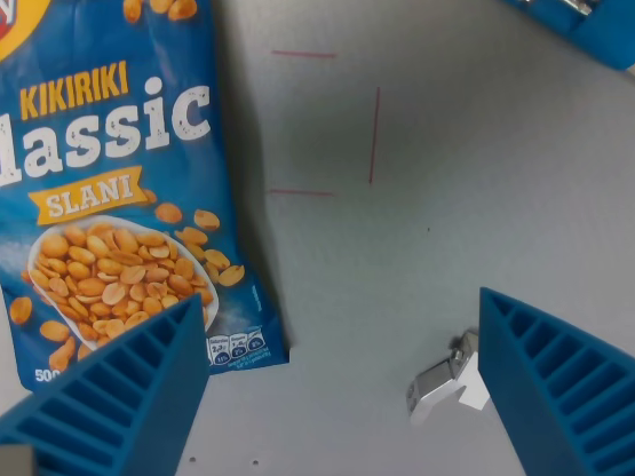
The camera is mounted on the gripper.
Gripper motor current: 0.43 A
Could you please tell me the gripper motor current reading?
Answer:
0.43 A
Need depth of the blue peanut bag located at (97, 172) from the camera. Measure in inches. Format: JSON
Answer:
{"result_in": 13.4}
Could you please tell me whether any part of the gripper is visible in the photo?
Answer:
Yes, the blue gripper fingers are visible at the lower edges of the photo.
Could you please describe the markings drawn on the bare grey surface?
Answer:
There are thin, straight red lines on the grey surface.
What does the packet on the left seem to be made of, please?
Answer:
Glossy plastic film
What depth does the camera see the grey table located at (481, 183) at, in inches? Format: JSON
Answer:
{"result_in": 15.3}
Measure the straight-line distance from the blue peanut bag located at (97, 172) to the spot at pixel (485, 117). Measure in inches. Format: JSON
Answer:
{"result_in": 7.9}
